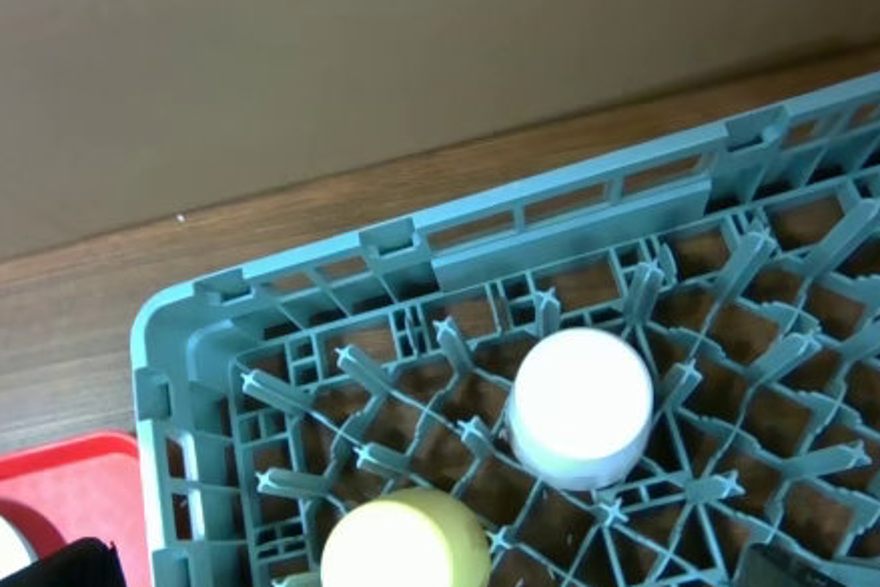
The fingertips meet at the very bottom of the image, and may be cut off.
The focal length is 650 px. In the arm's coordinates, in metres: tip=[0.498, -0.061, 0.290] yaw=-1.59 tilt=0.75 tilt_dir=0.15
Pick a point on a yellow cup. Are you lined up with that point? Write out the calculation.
Yellow cup: at (403, 563)
Where the gripper would land if lowered straight down: (506, 549)
Gap right in the picture: about -0.038 m
Gap up in the picture: about -0.005 m
Picture right, in the arm's axes = (cos(yaw), sin(yaw)) = (cos(-1.59), sin(-1.59)) = (-0.019, -1.000)
Picture up, in the arm's axes = (-sin(yaw), cos(yaw)) = (1.000, -0.019)
Move = gap right * picture right + gap up * picture up = -0.038 * (-0.019, -1.000) + (-0.005) * (1.000, -0.019) = (-0.004, 0.038) m
Target = tip + move = (0.498, -0.061) + (-0.004, 0.038) = (0.494, -0.023) m
Length of the move = sqrt((-0.004)^2 + 0.038^2) = 0.038 m
Lined up (within 0.02 m)? 0.038 >= 0.02, so no
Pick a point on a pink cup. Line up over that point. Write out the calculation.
Pink cup: at (578, 401)
Where the gripper would land if lowered straight down: (506, 549)
Gap right in the picture: about 0.037 m
Gap up in the picture: about 0.061 m
Picture right, in the arm's axes = (cos(yaw), sin(yaw)) = (cos(-1.59), sin(-1.59)) = (-0.019, -1.000)
Picture up, in the arm's axes = (-sin(yaw), cos(yaw)) = (1.000, -0.019)
Move = gap right * picture right + gap up * picture up = 0.037 * (-0.019, -1.000) + 0.061 * (1.000, -0.019) = (0.060, -0.038) m
Target = tip + move = (0.498, -0.061) + (0.060, -0.038) = (0.558, -0.099) m
Length of the move = sqrt(0.060^2 + (-0.038)^2) = 0.071 m
Already lined up (within 0.02 m)? 0.071 >= 0.02, so no
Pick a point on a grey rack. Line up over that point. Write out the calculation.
Grey rack: at (189, 319)
Where the gripper would land if lowered straight down: (506, 549)
Gap right in the picture: about -0.173 m
Gap up in the picture: about 0.125 m
Picture right, in the arm's axes = (cos(yaw), sin(yaw)) = (cos(-1.59), sin(-1.59)) = (-0.019, -1.000)
Picture up, in the arm's axes = (-sin(yaw), cos(yaw)) = (1.000, -0.019)
Move = gap right * picture right + gap up * picture up = -0.173 * (-0.019, -1.000) + 0.125 * (1.000, -0.019) = (0.128, 0.171) m
Target = tip + move = (0.498, -0.061) + (0.128, 0.171) = (0.626, 0.110) m
Length of the move = sqrt(0.128^2 + 0.171^2) = 0.214 m
Already lined up (within 0.02 m)? 0.214 >= 0.02, so no
